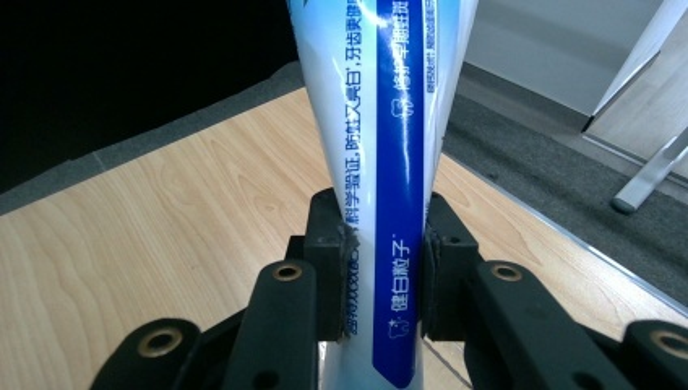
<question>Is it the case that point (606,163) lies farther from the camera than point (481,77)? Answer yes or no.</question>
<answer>no</answer>
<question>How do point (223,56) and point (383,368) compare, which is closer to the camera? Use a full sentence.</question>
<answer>Out of point (223,56) and point (383,368), closest to the camera is point (383,368).</answer>
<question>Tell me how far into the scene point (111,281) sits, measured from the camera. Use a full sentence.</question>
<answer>The distance between the lens and point (111,281) is 31.0 cm.</answer>
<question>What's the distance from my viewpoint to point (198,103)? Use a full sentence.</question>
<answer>In this image, the depth of point (198,103) is roughly 118.0 cm.</answer>
